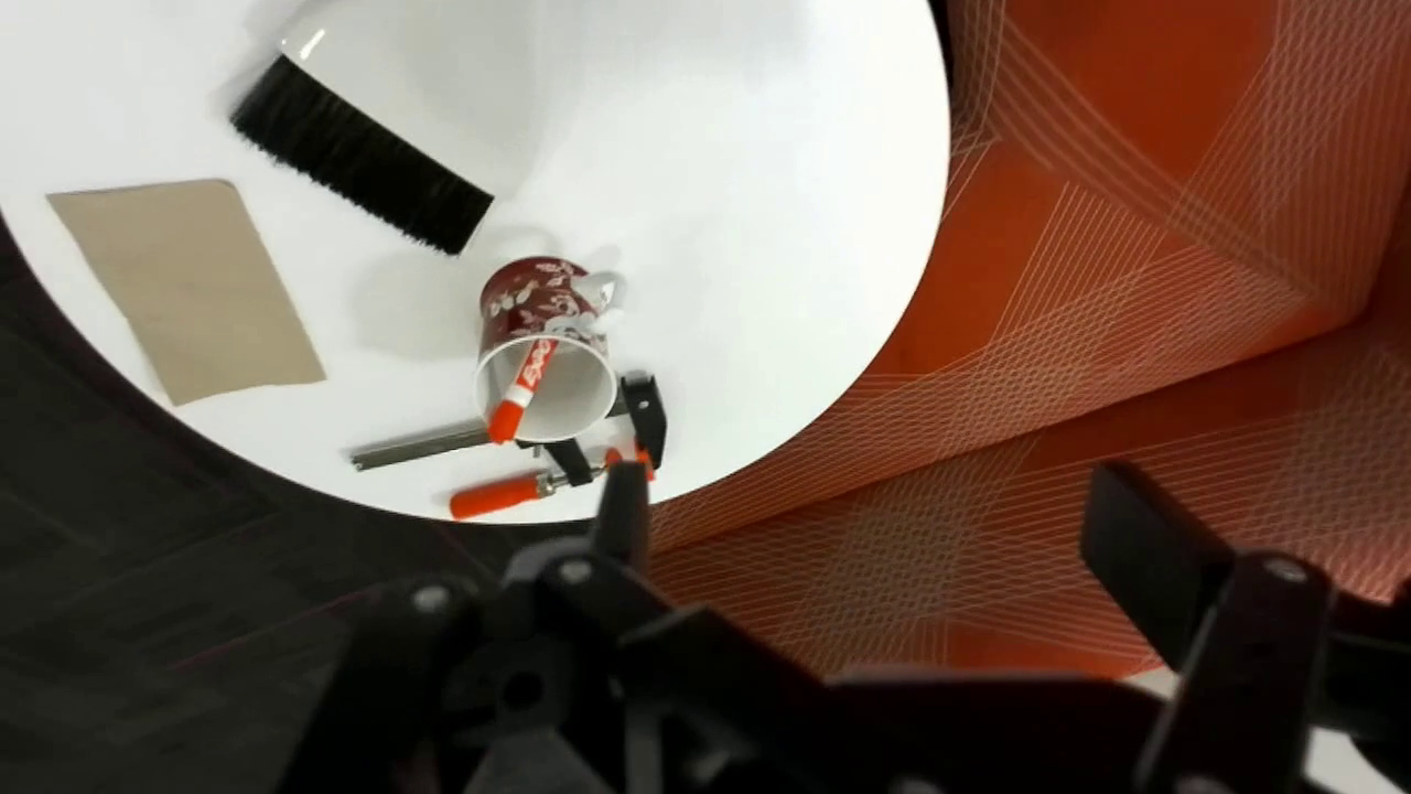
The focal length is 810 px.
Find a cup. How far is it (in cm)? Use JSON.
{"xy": [551, 301], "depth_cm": 52.2}
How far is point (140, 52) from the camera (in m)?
0.43
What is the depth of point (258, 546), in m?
1.78
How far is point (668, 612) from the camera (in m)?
0.10
